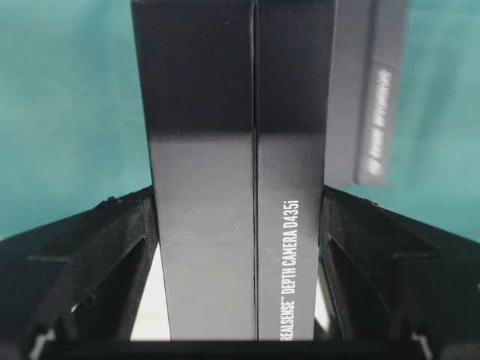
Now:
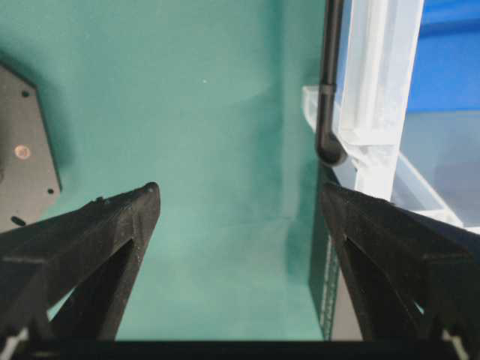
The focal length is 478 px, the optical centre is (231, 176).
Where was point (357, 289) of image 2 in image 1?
on the gripper
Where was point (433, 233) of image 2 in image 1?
on the gripper
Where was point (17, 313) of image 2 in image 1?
on the gripper
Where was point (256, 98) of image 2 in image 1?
out of view
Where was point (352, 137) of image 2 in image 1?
out of view
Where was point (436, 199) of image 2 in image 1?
out of view
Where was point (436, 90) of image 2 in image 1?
out of view
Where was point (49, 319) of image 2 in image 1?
on the gripper
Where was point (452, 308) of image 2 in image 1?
on the gripper
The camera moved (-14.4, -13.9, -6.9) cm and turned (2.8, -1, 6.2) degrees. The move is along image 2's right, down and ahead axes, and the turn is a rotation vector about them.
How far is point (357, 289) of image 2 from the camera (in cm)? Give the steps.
In image 1: it moves with the camera, so can't triangulate
Depth by eye ≈ 13.2 cm
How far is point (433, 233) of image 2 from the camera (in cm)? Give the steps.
In image 1: it moves with the camera, so can't triangulate
Depth by eye ≈ 10.8 cm
